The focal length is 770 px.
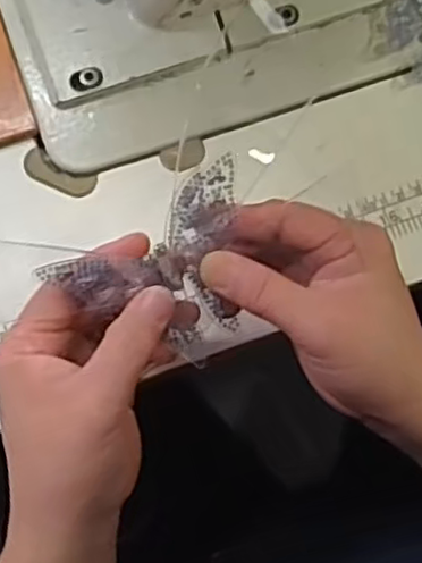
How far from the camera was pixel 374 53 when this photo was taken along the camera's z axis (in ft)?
1.39

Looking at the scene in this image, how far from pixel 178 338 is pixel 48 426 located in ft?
0.22

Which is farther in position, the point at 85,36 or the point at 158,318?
the point at 85,36

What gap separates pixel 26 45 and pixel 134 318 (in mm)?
189

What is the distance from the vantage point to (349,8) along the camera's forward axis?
426 mm

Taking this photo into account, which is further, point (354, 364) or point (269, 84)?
point (269, 84)

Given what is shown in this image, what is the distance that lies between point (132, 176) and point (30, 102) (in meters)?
0.07

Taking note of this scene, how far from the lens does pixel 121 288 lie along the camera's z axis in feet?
1.09

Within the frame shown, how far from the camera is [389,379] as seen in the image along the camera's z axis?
12.68 inches

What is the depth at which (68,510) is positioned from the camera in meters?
0.32

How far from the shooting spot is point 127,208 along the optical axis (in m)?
0.41

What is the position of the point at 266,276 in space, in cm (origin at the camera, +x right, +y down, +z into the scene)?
(2.3, -0.2, 32.8)

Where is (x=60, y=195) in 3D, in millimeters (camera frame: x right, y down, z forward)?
(-81, -46, 415)

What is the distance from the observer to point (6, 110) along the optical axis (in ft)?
1.37

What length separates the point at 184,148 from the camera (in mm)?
420

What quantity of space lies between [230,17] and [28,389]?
225mm

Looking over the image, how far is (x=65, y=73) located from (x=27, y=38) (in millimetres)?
31

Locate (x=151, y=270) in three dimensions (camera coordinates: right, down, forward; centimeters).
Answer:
(-2.6, -0.5, 33.5)

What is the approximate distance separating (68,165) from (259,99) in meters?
0.11

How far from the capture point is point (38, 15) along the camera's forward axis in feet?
1.35

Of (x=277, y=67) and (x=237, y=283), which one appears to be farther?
(x=277, y=67)
